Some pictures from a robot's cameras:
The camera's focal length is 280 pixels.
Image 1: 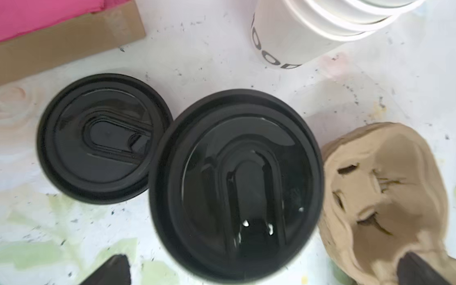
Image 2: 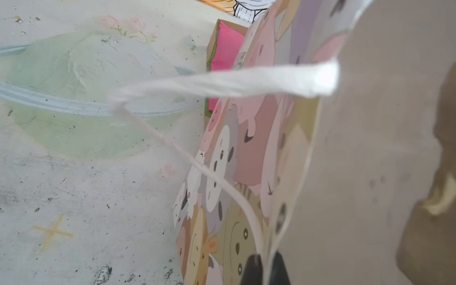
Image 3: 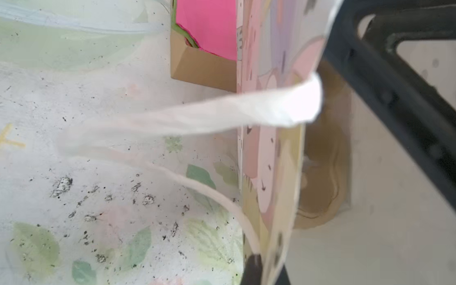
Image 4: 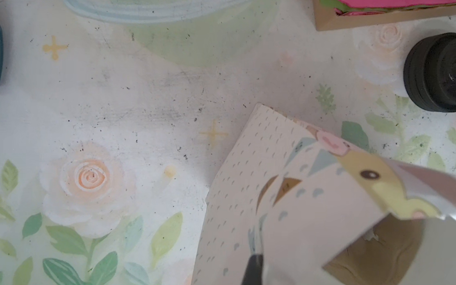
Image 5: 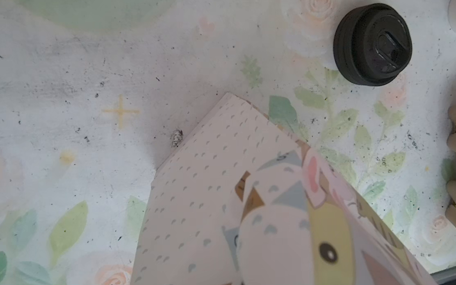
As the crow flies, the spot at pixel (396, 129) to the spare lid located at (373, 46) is 13.2 cm.
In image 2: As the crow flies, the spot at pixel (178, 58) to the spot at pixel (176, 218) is 24.4 cm.
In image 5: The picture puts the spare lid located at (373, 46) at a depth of 28.1 cm.
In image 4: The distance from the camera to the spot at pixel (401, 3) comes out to 26.1 cm.
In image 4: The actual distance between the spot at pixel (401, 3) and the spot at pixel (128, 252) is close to 39.3 cm.
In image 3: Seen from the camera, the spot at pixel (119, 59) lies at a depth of 33.2 cm.
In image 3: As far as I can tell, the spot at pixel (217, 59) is 32.4 cm from the camera.
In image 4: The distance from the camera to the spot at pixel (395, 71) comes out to 31.6 cm.
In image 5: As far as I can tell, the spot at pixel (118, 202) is 31.0 cm from the camera.
